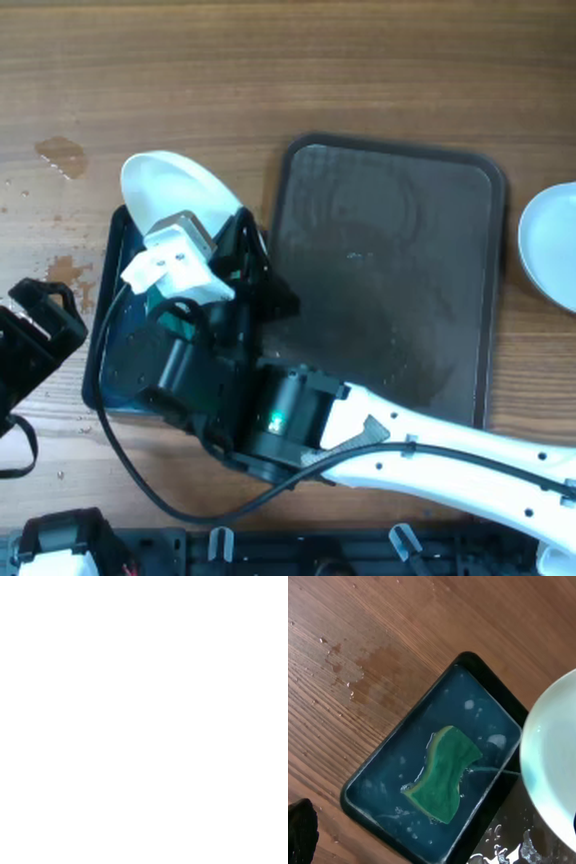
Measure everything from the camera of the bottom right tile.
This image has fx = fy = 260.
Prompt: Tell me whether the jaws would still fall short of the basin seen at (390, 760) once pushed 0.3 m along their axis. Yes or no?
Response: No.

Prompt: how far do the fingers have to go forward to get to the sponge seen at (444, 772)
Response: 0.23 m.

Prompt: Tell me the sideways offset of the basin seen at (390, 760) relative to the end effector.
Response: Left: 0.07 m.

